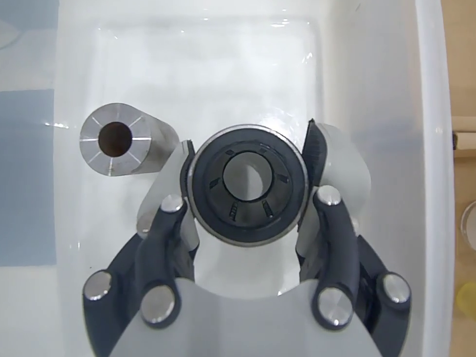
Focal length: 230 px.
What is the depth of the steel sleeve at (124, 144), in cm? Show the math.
Real span ≈ 3.6 cm
Edge pixels: (109, 175), (141, 111)
Span in pixels = √((141 − 109)² + (175 − 111)²) = 72 px
Distance = focal length × real span / span in pixels = 230 × 3.6 / 72 = 11.5 cm
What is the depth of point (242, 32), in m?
0.175
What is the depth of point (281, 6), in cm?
17.5
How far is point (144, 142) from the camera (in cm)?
11.8
